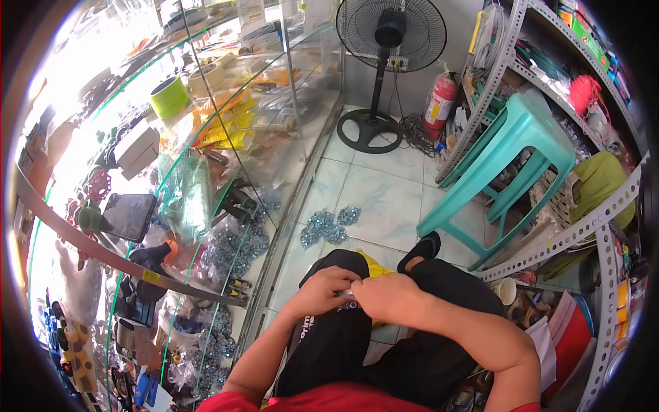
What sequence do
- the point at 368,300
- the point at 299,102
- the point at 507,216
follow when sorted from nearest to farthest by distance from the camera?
the point at 368,300
the point at 299,102
the point at 507,216

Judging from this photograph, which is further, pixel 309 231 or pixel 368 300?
pixel 309 231

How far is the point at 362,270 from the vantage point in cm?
50.2

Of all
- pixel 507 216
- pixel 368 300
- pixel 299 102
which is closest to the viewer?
pixel 368 300

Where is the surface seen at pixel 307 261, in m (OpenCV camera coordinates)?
(-0.114, 0.215, 0.840)

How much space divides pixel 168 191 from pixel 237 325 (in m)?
0.480

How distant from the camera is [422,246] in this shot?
0.836m

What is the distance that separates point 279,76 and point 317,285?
28.86 inches

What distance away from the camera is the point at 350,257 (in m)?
0.518

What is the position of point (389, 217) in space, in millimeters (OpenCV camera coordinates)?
(254, 40, 971)

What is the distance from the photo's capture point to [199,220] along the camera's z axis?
0.397 m

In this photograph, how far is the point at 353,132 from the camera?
1222 mm

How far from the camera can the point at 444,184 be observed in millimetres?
1026

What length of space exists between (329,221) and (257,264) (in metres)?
0.367

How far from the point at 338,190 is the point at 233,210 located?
0.558 m

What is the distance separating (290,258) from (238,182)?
0.398 m

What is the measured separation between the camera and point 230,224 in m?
0.644

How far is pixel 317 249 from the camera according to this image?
34.37 inches

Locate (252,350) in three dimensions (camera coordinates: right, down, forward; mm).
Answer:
(-167, 282, 327)

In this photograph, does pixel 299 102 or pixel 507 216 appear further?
pixel 507 216

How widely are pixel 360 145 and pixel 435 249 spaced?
0.708 metres

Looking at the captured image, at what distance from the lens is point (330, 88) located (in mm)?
1055
